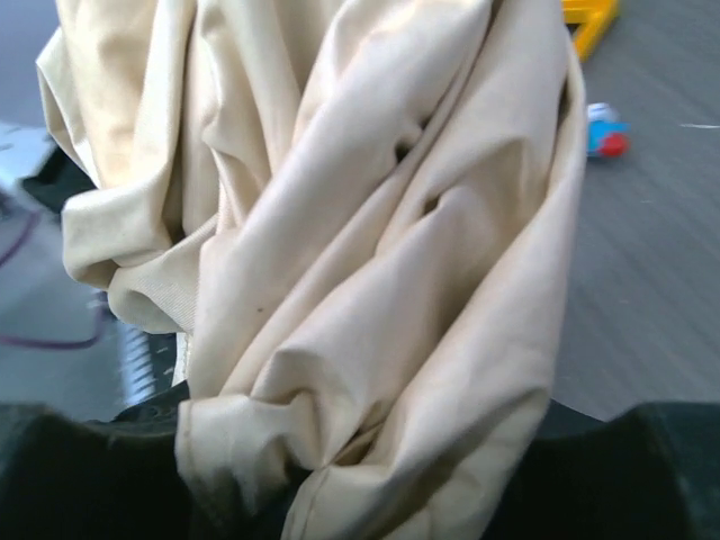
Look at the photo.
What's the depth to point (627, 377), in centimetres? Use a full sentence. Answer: The distance from the camera to point (627, 377) is 29.0 centimetres.
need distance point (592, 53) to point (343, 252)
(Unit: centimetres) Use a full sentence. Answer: Taking depth into account, point (592, 53) and point (343, 252) are 43.4 centimetres apart.
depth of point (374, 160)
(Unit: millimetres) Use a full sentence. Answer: From the lens, point (374, 160) is about 66 millimetres away.
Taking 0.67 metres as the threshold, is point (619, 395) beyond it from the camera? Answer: no
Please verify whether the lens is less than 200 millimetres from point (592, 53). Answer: no
